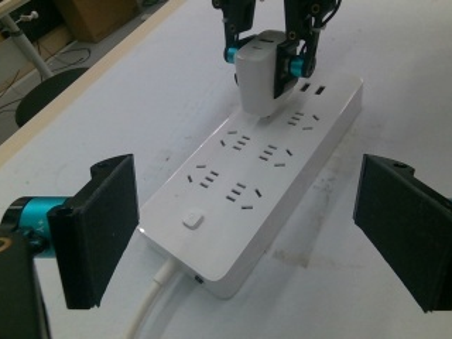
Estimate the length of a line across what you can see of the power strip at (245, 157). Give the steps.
Actual size ≈ 9.0 cm
Opposite edges: (212, 134), (301, 197)
Size in the image = √((301 - 212)² + (197 - 134)²) = 109 px
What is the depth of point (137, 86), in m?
0.410
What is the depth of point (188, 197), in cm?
22.4
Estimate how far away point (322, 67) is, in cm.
33.9
